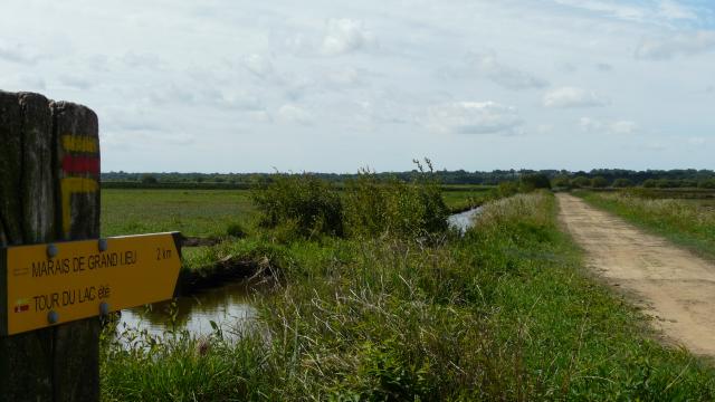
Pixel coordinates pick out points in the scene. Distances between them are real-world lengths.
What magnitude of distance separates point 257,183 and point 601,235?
1185cm

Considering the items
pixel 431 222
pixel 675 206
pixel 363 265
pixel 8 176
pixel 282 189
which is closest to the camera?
pixel 8 176

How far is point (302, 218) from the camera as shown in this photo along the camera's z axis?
2425cm

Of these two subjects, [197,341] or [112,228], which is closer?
[197,341]

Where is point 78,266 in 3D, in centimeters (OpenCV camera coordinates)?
(-111, 26, 299)

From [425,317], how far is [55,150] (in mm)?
3502

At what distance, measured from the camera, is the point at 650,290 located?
502 inches

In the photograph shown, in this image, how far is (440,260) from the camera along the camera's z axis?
975 centimetres

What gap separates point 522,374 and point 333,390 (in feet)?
4.19

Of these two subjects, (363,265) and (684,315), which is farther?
(684,315)

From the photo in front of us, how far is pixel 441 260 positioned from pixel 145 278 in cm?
677

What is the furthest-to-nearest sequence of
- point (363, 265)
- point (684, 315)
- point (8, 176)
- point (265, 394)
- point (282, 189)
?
point (282, 189)
point (684, 315)
point (363, 265)
point (265, 394)
point (8, 176)

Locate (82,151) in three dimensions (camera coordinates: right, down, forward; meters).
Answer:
(-1.14, -0.21, 3.10)

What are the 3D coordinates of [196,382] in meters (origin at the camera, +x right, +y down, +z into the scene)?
(-1.10, 1.24, 5.12)

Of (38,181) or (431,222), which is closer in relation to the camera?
(38,181)

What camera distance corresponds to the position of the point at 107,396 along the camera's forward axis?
4.87 m

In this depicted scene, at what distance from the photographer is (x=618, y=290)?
12.5 m

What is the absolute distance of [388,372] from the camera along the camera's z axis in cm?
494

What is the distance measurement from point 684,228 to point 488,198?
139ft

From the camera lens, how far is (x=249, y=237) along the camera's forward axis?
2231 cm

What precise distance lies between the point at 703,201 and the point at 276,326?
5937 cm

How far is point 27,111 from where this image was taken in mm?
2877

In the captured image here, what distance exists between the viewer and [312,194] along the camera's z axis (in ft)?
82.0
